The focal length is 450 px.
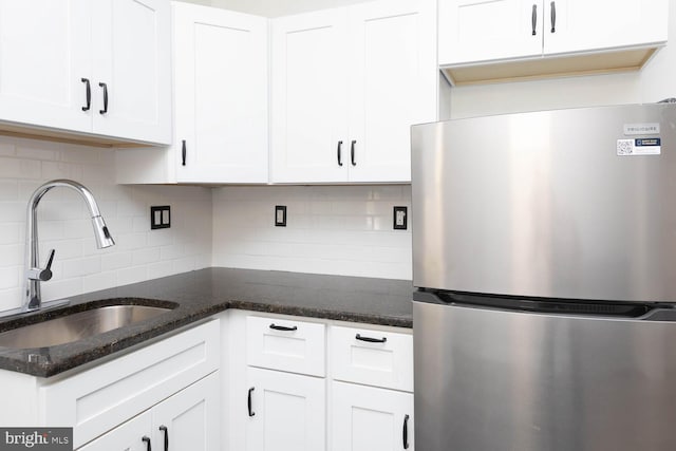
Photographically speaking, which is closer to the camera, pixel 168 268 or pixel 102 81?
pixel 102 81

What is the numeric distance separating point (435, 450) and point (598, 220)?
81 cm

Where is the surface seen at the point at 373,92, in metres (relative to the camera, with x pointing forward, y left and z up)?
(1.85, -0.15, 0.55)

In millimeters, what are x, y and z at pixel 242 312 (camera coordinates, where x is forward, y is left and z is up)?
(1778, 376, -341)

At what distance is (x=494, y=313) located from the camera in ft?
4.10

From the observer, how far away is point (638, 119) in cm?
114

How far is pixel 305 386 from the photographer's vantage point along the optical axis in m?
1.67

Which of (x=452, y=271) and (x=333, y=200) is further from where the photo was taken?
(x=333, y=200)

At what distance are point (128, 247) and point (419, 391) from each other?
4.69ft

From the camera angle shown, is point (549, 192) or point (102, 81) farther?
point (102, 81)

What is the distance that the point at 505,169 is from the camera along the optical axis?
1.25 m

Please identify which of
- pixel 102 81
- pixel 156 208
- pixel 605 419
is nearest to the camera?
pixel 605 419

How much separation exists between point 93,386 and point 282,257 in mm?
1270

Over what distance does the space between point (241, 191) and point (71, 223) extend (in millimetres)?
905

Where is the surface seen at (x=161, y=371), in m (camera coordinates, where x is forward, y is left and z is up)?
(1.46, 0.57, -0.47)

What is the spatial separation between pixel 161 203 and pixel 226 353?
0.87 meters

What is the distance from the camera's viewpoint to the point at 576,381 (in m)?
1.18

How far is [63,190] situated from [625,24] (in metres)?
2.11

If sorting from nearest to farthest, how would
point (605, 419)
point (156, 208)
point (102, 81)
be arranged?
point (605, 419)
point (102, 81)
point (156, 208)

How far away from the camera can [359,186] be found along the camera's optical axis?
2.23 metres

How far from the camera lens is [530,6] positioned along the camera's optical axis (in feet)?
5.30

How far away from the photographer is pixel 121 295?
1.84 metres

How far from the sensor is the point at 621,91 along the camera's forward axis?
5.98 feet
